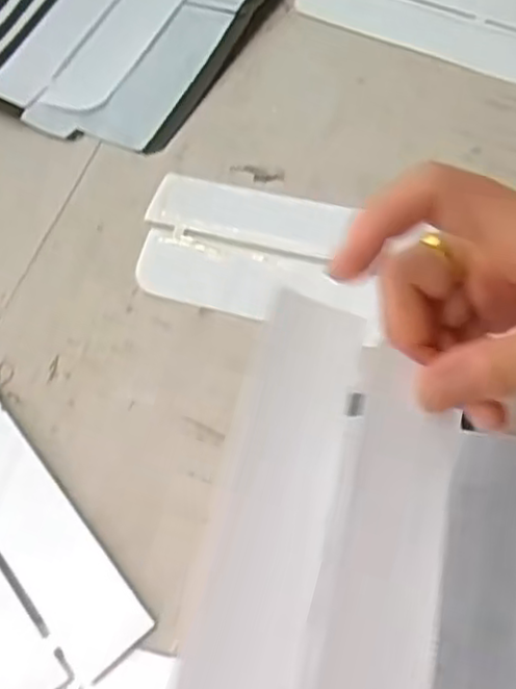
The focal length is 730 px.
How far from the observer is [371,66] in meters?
0.389

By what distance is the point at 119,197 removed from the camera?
0.377 m

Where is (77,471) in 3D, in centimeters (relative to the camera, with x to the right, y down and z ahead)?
(-7.4, 5.2, 30.9)

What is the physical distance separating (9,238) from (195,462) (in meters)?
0.158

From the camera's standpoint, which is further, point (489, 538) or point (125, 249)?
point (125, 249)

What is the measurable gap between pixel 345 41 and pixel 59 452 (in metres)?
0.270

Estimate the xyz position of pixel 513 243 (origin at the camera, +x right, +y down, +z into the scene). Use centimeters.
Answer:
(7.5, -3.0, 20.7)

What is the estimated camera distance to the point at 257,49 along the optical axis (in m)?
0.412

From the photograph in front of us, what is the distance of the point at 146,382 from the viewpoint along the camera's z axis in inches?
12.79

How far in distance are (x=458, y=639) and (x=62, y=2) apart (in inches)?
15.93

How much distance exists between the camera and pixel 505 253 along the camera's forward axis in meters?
0.211

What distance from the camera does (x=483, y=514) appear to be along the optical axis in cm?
27.0

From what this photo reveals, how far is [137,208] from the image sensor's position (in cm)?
37.1

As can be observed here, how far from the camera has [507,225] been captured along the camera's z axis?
0.206 m

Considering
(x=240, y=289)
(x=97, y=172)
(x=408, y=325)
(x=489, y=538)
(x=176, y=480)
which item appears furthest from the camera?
(x=97, y=172)

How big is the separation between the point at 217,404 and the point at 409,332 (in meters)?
0.113

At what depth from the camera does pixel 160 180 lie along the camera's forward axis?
378mm

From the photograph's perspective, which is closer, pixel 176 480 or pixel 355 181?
pixel 176 480

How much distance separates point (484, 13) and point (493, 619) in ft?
1.048

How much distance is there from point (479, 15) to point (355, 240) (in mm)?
262

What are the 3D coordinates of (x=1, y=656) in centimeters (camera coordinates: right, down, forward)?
(-9.4, 11.5, 28.1)

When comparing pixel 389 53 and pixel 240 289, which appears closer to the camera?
pixel 240 289

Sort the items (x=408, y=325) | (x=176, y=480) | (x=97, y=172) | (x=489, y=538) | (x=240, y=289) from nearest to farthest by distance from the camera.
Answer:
(x=408, y=325) < (x=489, y=538) < (x=176, y=480) < (x=240, y=289) < (x=97, y=172)
